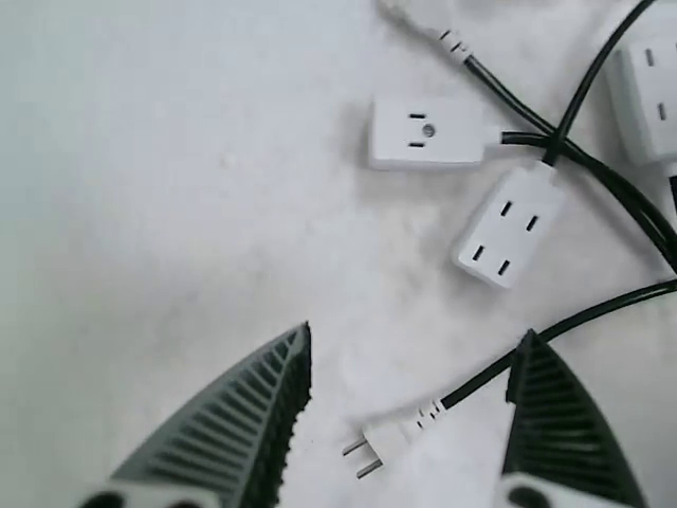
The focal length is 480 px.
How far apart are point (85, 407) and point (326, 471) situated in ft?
0.404

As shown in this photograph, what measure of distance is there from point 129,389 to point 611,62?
254 millimetres

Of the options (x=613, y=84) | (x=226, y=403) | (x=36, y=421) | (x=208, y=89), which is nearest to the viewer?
(x=226, y=403)

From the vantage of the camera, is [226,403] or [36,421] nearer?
[226,403]

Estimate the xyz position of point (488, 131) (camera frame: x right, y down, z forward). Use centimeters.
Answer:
(6.5, -4.8, 19.7)

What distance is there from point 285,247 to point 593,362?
0.465 ft

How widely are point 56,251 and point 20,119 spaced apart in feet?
0.215

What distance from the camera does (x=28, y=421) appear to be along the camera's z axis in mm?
246

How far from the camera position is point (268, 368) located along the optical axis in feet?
0.356

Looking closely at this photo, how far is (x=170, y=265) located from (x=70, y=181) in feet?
0.208

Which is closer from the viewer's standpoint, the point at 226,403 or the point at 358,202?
the point at 226,403

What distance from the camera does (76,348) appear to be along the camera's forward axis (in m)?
0.238

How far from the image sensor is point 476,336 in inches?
8.26

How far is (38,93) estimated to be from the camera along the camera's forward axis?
0.229 m

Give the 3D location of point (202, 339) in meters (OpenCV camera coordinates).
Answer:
(-0.059, 0.043, 0.227)

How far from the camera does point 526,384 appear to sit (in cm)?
10.3

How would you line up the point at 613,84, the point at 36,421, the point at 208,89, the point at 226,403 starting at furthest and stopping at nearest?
the point at 36,421
the point at 208,89
the point at 613,84
the point at 226,403

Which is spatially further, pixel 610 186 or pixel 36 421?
pixel 36 421

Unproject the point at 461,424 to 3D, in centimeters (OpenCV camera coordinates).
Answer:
(5.9, 7.8, 21.5)

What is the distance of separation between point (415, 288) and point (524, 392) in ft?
0.366

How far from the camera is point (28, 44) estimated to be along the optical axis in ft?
0.744

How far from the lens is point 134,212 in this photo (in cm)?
22.7

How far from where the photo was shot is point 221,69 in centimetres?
21.5
